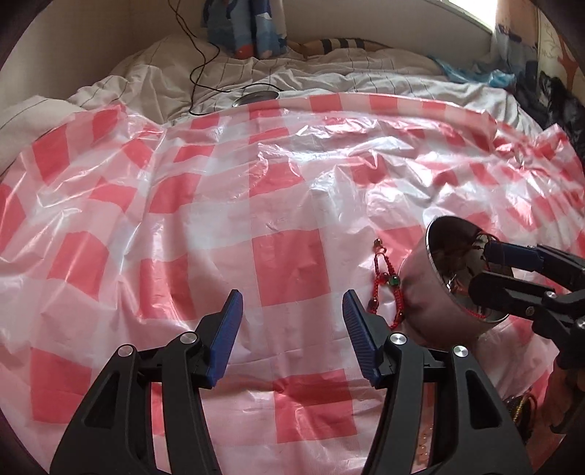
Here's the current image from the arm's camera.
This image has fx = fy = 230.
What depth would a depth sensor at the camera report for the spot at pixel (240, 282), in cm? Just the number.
15.5
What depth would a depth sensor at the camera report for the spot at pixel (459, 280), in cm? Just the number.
15.1
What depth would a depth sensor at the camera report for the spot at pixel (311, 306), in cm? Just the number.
15.5
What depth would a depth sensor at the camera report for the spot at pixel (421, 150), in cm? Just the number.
28.2
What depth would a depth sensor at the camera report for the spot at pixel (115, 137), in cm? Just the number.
23.3
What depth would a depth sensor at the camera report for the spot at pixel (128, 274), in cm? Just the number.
16.3
